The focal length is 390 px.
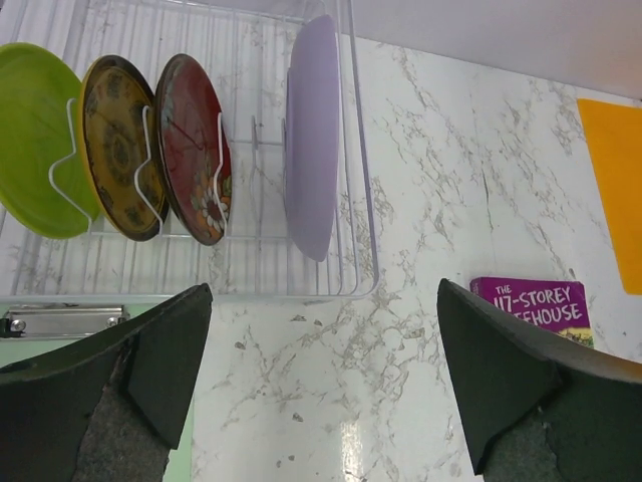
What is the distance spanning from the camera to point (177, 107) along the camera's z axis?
29.8 centimetres

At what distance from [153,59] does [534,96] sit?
53.3cm

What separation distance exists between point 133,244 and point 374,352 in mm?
261

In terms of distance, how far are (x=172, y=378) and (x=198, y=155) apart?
0.25m

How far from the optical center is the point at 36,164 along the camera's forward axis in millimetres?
270

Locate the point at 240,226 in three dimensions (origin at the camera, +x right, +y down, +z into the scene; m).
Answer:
(-0.090, -0.017, 0.411)

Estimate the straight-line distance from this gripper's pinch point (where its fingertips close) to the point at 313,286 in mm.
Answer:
261

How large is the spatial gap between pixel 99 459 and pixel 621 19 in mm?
703

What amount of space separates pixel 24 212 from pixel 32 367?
0.783 feet

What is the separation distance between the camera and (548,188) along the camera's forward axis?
0.54m

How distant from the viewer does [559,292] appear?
0.45 metres

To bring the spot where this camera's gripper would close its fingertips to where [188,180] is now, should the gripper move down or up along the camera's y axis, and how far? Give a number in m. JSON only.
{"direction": "up", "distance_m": 0.066}

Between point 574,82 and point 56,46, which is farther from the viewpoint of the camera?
point 574,82

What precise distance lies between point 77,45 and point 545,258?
0.61 metres

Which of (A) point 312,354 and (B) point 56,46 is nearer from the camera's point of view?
(A) point 312,354

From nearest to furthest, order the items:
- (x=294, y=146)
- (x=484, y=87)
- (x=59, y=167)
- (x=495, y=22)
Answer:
(x=294, y=146) → (x=59, y=167) → (x=495, y=22) → (x=484, y=87)

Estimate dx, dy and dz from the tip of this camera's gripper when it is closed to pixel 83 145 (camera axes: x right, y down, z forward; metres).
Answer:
(-0.165, -0.085, 0.118)

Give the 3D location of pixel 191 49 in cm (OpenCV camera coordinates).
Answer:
(-16.4, -23.2, 47.0)

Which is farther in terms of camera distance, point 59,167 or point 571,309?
point 571,309

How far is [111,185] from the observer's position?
0.31 meters

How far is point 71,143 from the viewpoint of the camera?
12.11 inches

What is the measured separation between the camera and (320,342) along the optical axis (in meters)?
0.39

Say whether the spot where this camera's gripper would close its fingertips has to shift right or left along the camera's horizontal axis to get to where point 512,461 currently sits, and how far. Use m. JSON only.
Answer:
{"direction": "right", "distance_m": 0.044}

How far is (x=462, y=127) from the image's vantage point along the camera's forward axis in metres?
0.53

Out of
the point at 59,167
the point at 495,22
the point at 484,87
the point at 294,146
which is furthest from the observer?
the point at 484,87

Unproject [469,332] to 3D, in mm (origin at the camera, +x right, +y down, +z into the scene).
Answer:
(42, 26, 114)

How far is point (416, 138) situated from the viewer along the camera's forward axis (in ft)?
1.67
